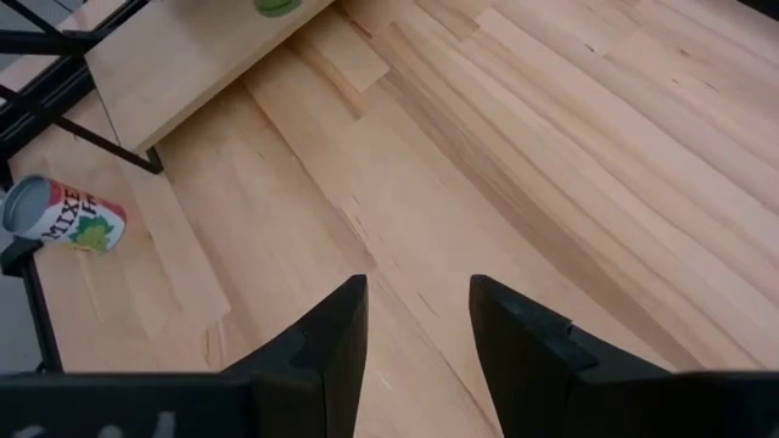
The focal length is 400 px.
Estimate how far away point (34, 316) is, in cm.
44.8
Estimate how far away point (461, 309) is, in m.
0.32
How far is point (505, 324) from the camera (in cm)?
8.1
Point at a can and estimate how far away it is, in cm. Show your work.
Position in the image: (52, 213)
Edge pixels: (57, 241), (70, 187)
Apparent size = √((70 − 57)² + (241 − 187)²) = 56 px
Physical size ≈ 5.7 cm
Depth = focal length × physical size ÷ apparent size = 400 × 5.7 ÷ 56 = 40.7 cm
